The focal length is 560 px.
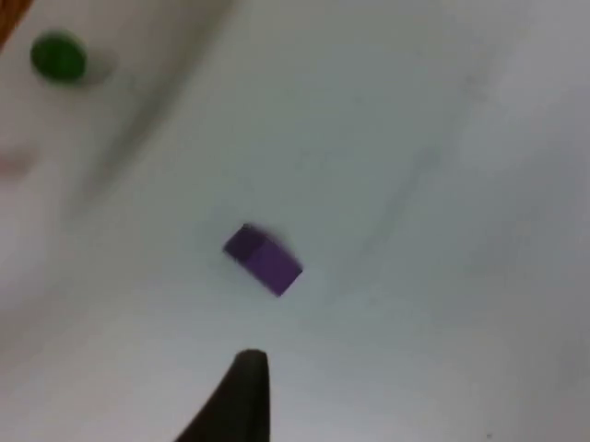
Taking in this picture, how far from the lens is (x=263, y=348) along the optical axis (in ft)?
1.269

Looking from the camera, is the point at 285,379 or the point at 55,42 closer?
the point at 285,379

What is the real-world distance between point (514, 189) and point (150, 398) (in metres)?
0.293

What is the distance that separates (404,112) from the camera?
0.431 metres

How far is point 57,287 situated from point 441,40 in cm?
34.9

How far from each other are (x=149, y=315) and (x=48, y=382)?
0.270 feet

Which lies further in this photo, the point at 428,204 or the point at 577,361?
the point at 428,204

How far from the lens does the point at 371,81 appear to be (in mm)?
442

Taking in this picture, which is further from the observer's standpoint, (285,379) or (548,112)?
(548,112)

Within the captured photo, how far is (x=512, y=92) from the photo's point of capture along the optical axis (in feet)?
1.400

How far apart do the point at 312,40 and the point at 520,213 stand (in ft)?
0.698

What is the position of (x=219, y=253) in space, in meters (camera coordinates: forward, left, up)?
(0.411, 0.054, -0.012)

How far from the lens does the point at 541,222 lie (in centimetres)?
39.4

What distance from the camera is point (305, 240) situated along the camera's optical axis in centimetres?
40.7

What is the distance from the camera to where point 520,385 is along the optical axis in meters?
0.363

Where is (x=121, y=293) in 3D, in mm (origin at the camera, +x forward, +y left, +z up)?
(410, 126, -41)

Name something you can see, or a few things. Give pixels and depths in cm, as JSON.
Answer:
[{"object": "block", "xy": [262, 258], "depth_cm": 37.5}]

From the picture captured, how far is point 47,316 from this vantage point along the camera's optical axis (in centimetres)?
41.1
